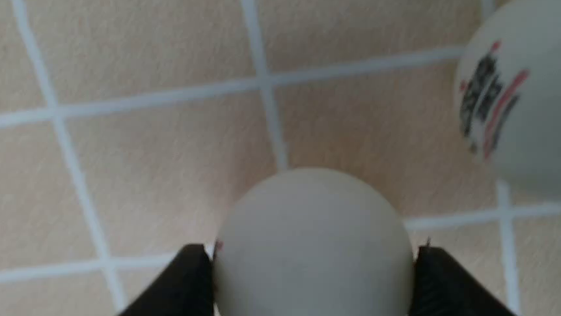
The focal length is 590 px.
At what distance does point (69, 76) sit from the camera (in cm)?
13.0

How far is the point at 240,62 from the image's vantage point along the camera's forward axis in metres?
0.126

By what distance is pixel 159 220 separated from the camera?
0.462 ft

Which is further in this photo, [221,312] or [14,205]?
[14,205]

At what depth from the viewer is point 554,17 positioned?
90 millimetres

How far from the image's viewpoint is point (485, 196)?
0.432 ft

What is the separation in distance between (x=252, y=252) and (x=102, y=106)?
53mm

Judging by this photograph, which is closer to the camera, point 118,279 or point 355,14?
point 355,14

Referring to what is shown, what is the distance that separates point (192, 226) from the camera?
0.141m

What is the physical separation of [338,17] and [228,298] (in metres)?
0.060

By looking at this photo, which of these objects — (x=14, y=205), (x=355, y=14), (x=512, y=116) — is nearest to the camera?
(x=512, y=116)

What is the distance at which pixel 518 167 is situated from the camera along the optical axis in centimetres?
9.6

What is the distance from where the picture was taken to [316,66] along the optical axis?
0.125m

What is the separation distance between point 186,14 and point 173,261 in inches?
2.02

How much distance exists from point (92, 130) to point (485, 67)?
8.6cm

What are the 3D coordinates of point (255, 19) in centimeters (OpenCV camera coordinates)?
(-0.5, -2.9, 12.3)

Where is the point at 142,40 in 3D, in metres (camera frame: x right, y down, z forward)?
(-0.029, -0.025, 0.126)

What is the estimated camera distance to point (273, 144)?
13.2 centimetres

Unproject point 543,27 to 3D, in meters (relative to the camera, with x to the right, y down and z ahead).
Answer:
(0.041, -0.020, 0.090)

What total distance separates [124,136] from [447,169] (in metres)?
0.073

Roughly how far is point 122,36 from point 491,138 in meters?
0.078

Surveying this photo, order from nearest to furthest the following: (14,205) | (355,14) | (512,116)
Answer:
1. (512,116)
2. (355,14)
3. (14,205)

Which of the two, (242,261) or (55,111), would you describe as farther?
(55,111)
